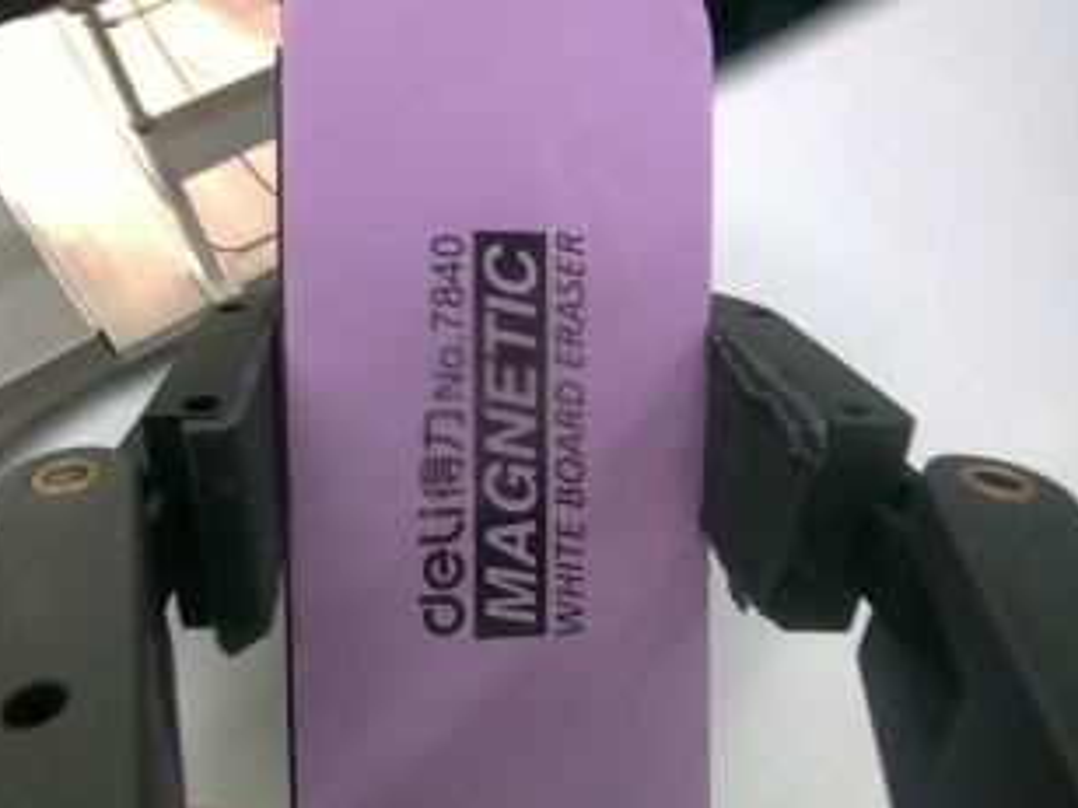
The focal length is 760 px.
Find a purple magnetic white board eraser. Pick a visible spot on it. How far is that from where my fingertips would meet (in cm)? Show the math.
Where the fingertips would meet: pixel (471, 387), depth ≈ 10.8 cm
Purple magnetic white board eraser: pixel (495, 120), depth ≈ 9.4 cm
Forward = object depth - fingertip depth = 9.4 - 10.8 = -1.4 cm
Right of the fingertips ≈ 0.2 cm
Down from the fingertips ≈ -3.3 cm
Total distance = √(forward² + right² + down²) = √((-1.4)² + 0.2² + (-3.3)²) = 3.6 cm
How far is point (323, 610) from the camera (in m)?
0.097
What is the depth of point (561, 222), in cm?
9.6
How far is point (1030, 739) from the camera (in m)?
0.052
